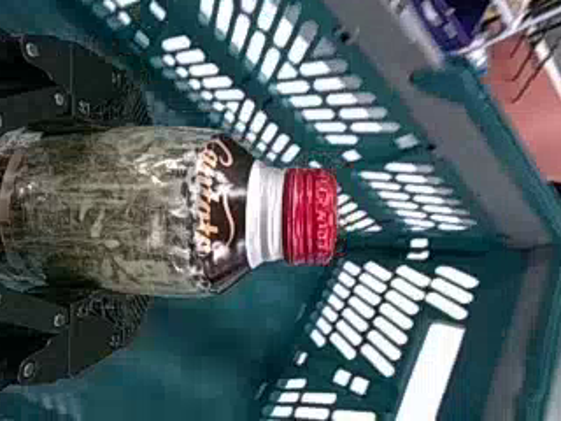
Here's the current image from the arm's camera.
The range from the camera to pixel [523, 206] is 24.6cm.
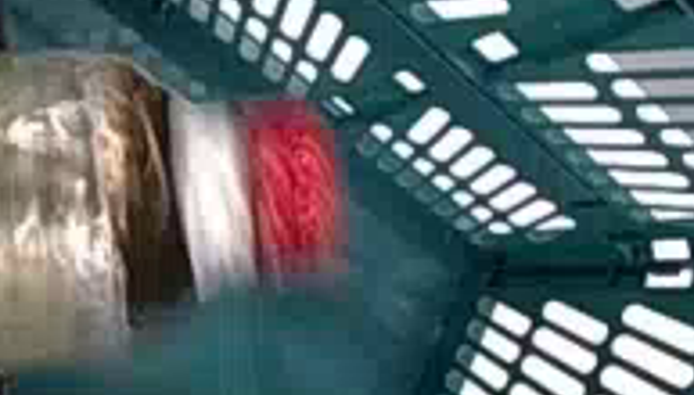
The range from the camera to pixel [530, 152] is 30.6cm.
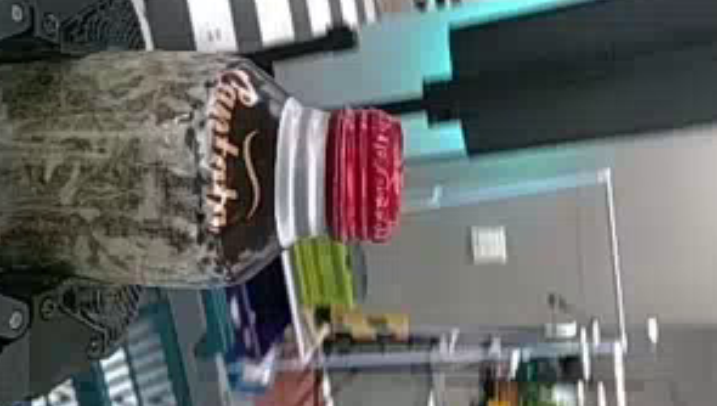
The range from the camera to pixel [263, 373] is 237.9cm.
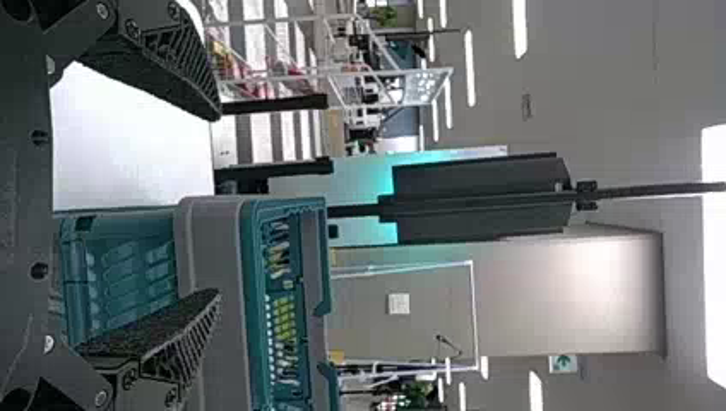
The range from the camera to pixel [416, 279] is 227.0cm.
